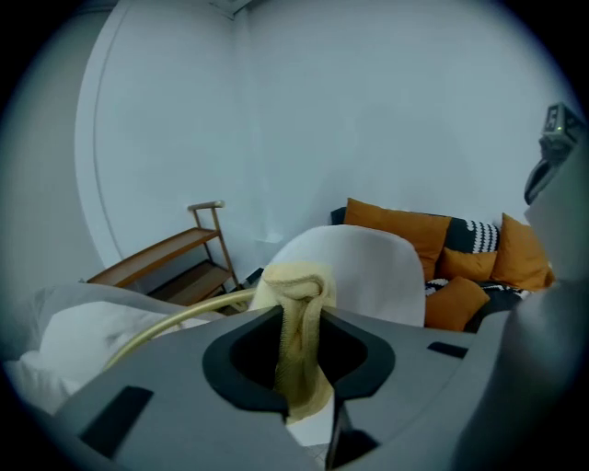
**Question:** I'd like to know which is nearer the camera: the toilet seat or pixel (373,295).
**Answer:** No toilet seat in this image.

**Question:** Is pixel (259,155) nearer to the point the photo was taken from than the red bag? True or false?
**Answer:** Not in frame.

**Question:** Point to a yellow cloth, then give the depth in metres.
**Answer:** (296,308), 0.097 metres

